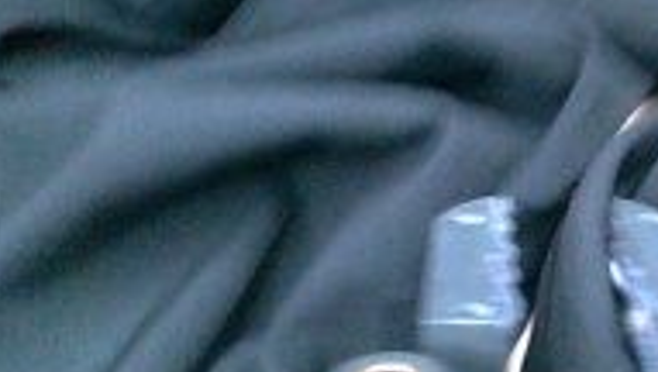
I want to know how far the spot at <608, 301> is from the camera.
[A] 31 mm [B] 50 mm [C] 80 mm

[C] 80 mm

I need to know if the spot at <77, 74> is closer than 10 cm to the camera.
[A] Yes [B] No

[B] No

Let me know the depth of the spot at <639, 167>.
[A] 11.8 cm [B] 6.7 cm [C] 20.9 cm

[A] 11.8 cm

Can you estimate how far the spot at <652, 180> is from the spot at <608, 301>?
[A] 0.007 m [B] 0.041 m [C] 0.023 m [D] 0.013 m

[B] 0.041 m

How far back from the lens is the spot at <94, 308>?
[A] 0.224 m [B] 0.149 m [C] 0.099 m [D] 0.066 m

[B] 0.149 m

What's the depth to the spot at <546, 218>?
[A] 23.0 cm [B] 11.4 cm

[B] 11.4 cm

